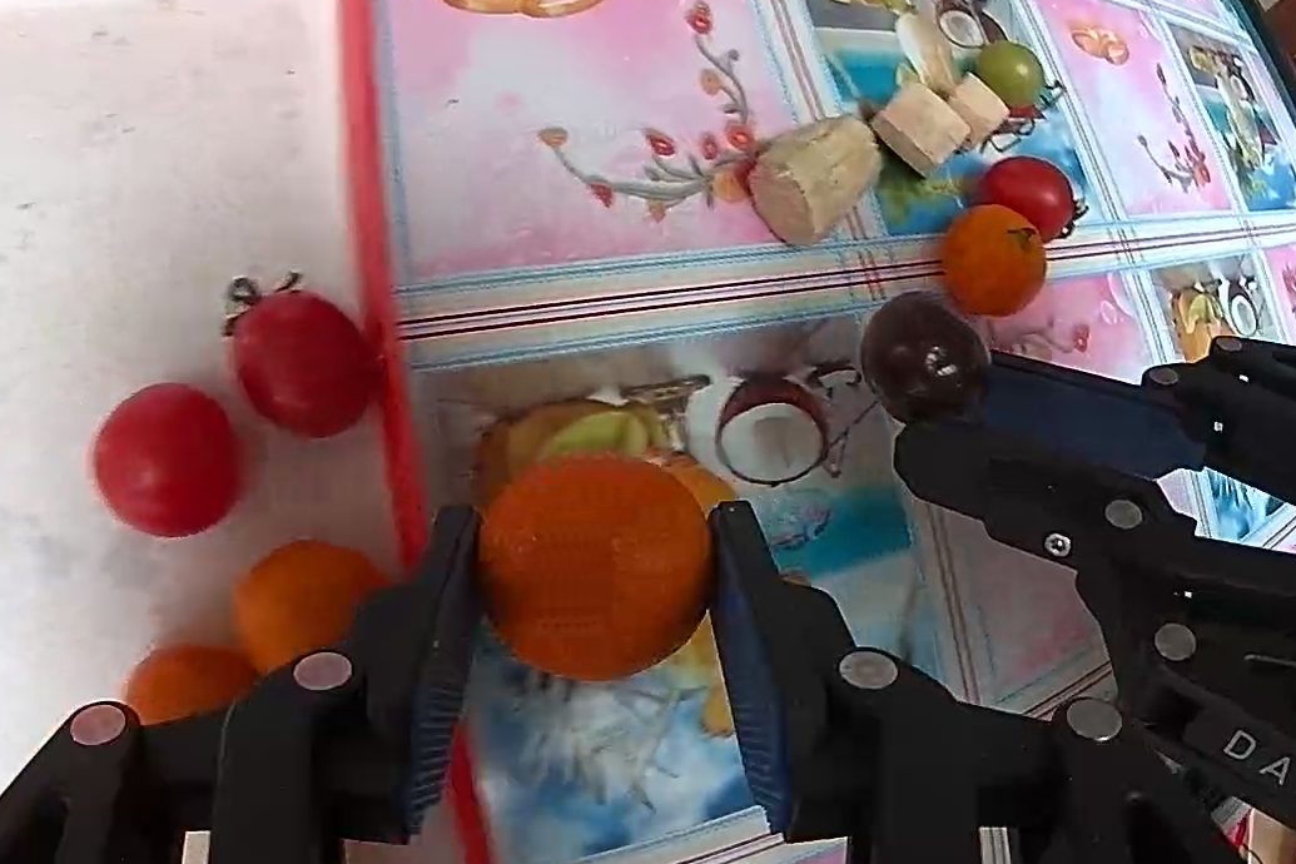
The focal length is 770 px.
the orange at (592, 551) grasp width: 33 mm
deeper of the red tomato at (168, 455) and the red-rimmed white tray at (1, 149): the red-rimmed white tray
